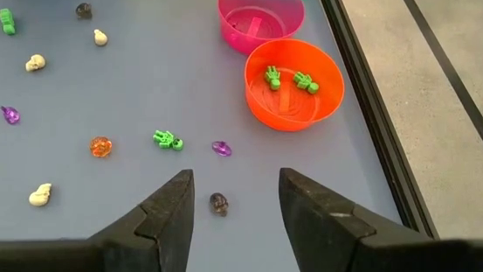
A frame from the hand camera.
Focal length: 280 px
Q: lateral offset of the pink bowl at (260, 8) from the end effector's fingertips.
6.7 cm to the right
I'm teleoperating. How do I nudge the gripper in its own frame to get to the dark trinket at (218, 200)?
0.1 cm to the left, 11.1 cm down, 15.9 cm forward
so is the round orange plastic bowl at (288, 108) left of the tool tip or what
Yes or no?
no
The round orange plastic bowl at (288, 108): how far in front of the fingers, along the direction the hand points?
25.5 cm
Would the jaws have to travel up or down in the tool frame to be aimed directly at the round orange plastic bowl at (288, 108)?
down
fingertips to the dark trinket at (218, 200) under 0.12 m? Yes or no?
no
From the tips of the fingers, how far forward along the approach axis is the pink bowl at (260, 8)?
37.3 cm
